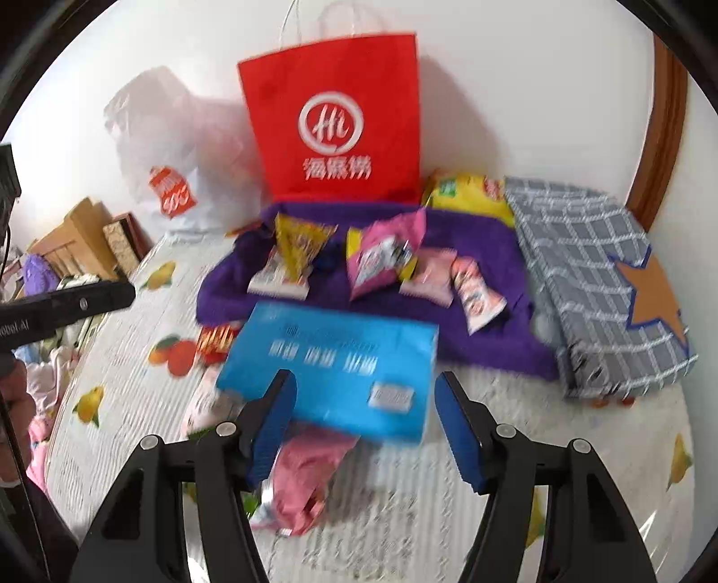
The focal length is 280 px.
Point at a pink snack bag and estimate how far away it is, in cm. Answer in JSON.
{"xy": [377, 256], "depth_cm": 26.9}
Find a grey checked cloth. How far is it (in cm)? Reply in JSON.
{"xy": [572, 231], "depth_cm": 30.5}
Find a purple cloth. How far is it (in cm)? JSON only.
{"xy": [507, 345], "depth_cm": 20.7}
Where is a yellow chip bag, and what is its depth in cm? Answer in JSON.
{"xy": [300, 239], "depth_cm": 28.1}
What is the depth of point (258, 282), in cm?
29.0
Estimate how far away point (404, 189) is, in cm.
34.5
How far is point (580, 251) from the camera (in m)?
0.287
